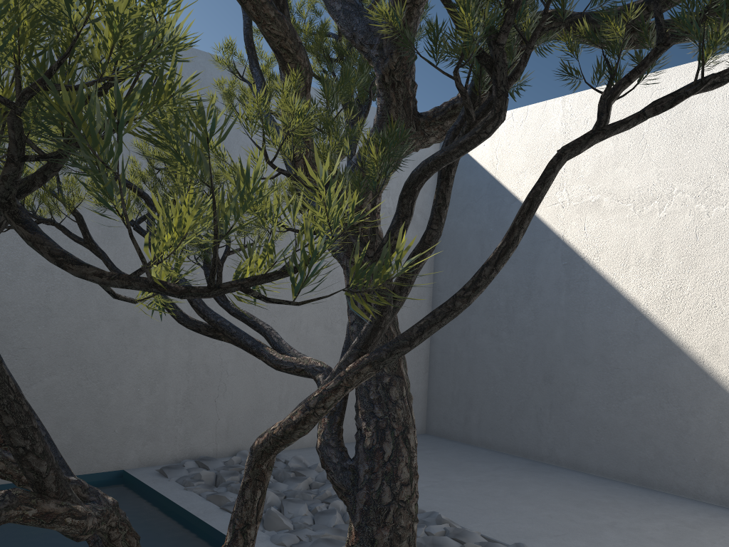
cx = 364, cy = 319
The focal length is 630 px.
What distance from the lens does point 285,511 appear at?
3224 millimetres

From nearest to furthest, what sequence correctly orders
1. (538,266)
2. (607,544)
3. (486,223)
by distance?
1. (607,544)
2. (538,266)
3. (486,223)

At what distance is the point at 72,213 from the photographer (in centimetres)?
166

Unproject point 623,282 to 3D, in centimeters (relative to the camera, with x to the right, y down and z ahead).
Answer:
(177, -25, 431)

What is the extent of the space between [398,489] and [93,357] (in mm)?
3017

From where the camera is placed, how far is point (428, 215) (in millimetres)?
5622

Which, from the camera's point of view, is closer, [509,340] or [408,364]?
[509,340]

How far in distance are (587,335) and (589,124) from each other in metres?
1.52

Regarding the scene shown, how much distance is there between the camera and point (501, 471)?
174 inches

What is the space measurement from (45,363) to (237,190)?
3781 mm

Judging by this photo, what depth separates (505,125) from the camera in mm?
5120

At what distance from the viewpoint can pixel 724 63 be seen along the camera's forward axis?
3860 millimetres

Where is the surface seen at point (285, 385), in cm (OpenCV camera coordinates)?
(-59, 50, 472)

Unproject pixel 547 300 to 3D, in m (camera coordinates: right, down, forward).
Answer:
(1.39, -0.14, 4.76)

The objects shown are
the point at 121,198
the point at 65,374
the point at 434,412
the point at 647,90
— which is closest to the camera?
the point at 121,198

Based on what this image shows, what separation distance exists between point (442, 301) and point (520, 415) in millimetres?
1243

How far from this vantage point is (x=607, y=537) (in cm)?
314

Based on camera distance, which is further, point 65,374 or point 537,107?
point 537,107

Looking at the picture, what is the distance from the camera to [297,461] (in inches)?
168

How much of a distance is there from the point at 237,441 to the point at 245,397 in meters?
0.31

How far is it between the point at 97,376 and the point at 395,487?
302 centimetres

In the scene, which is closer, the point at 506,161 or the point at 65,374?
the point at 65,374

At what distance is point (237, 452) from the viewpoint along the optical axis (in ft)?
14.7
